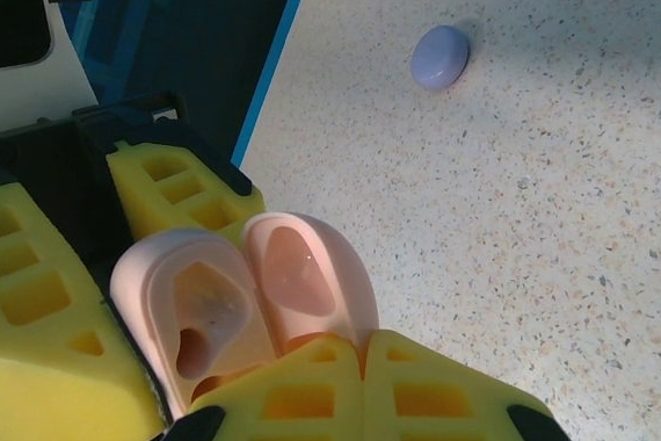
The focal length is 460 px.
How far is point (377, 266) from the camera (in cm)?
36.6
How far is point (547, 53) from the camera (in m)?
0.279
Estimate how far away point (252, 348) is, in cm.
8.9
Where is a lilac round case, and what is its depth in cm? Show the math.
Position in the image: (440, 57)
Edges: (424, 88), (455, 27)
Apparent size = √((455 - 424)² + (88 - 27)²) = 68 px
Actual size ≈ 4.8 cm
Depth = focal length · actual size / apparent size = 460 · 4.8 / 68 = 32.5 cm
